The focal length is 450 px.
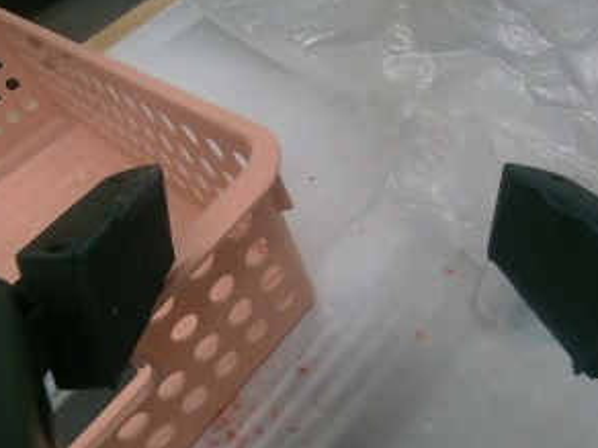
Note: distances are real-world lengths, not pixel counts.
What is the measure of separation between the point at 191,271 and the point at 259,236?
3.7 centimetres

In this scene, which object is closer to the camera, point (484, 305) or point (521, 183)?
point (521, 183)

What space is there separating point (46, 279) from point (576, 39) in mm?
267

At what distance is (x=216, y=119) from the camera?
135 millimetres

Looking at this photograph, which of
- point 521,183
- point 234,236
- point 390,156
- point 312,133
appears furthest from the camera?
point 312,133

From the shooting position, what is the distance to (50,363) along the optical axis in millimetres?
71

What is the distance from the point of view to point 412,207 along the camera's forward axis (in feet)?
0.65

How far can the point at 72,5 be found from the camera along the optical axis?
1492 millimetres

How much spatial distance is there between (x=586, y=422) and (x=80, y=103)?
0.28m

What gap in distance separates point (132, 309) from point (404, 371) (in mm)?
106

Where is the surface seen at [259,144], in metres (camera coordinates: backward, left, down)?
(-0.121, 0.011, -0.022)

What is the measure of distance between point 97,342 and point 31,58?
0.859ft

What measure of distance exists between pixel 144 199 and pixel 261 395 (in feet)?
0.34

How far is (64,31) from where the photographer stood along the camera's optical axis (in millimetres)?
1504

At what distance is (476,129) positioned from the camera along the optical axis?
0.702 ft

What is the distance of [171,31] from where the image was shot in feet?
1.25

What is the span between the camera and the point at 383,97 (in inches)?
9.72

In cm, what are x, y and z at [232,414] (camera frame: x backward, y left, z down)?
(-16.5, 2.4, 7.1)

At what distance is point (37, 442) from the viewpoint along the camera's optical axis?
0.05 meters

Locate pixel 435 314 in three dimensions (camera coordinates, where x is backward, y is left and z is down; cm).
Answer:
(-16.6, -5.1, 3.4)

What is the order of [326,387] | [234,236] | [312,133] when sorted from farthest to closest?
[312,133] > [326,387] > [234,236]

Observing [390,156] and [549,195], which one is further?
[390,156]
